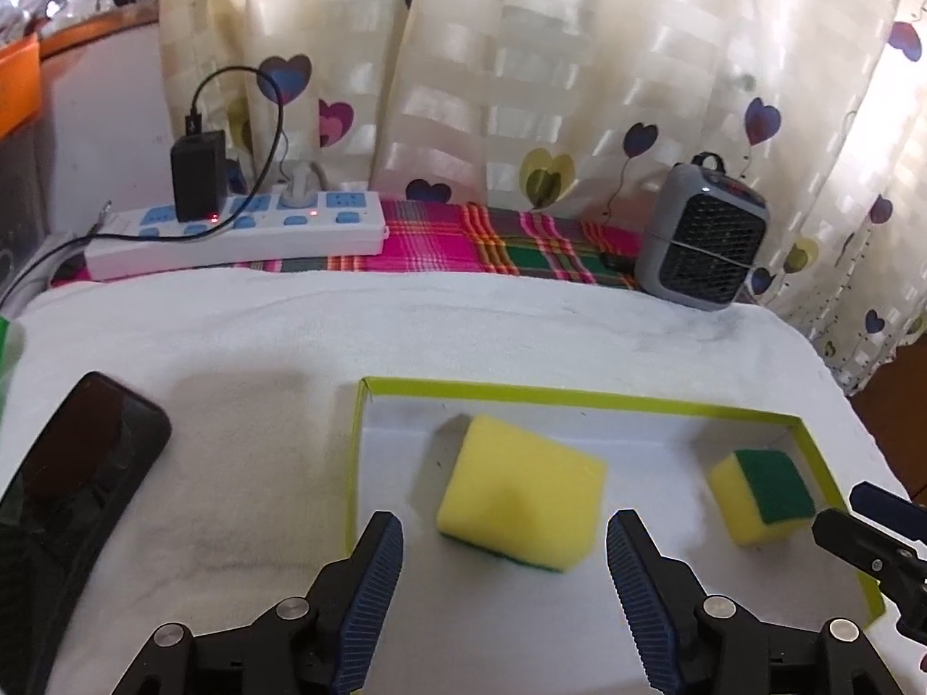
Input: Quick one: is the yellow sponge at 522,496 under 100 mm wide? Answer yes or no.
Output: Yes
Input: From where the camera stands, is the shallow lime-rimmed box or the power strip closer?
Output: shallow lime-rimmed box
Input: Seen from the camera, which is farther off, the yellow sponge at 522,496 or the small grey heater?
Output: small grey heater
